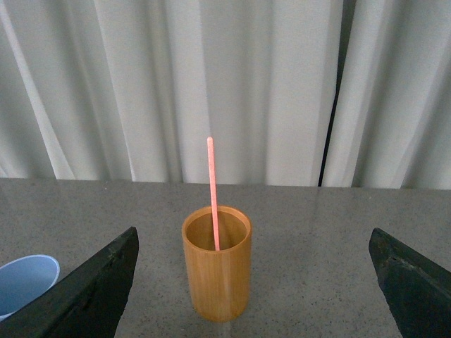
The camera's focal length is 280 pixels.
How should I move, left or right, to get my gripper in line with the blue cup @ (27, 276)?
Left
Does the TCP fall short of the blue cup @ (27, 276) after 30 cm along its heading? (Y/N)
N
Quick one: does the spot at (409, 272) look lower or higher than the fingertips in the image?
Lower
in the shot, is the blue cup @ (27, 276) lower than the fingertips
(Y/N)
Y
